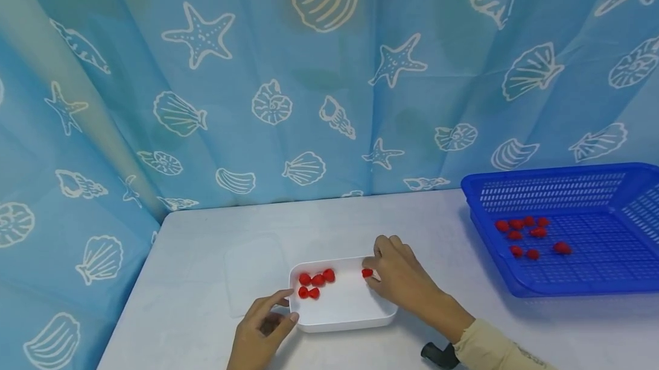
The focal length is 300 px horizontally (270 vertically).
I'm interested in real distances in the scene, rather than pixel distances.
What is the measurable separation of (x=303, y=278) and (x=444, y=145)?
398 millimetres

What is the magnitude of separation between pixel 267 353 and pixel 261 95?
45.2cm

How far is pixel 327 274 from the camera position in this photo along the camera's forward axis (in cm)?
53.9

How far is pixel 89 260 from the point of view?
0.484m

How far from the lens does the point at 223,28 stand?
43.3cm

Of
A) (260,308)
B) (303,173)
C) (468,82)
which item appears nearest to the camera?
(260,308)

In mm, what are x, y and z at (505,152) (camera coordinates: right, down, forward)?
(365, -74, 664)

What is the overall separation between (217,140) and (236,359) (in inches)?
16.50

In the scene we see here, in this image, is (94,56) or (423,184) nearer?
(94,56)

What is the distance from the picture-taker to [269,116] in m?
0.549

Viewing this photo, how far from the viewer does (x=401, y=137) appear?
2.040 ft

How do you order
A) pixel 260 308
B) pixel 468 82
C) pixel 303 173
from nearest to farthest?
pixel 260 308 → pixel 468 82 → pixel 303 173

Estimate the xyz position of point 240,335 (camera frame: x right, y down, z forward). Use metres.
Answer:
(-0.131, 0.245, 0.418)

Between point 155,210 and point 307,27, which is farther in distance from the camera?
point 155,210

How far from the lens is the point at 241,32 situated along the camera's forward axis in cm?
44.4

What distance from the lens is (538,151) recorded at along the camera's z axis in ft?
2.201

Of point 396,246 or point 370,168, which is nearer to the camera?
point 396,246

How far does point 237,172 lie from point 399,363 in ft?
1.592

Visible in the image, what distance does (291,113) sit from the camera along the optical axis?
55.7 cm

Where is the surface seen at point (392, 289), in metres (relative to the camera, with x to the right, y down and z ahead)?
(0.088, 0.164, 0.427)

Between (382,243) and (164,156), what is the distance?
474 mm

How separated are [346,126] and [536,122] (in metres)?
0.368

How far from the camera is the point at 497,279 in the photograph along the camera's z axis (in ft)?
1.782
